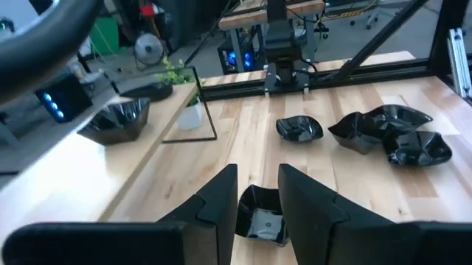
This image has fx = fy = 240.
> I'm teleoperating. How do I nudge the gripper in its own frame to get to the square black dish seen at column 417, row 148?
Right 10.8 in; down 3.7 in; forward 9.9 in
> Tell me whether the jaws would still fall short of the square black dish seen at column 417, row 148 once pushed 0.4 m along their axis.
No
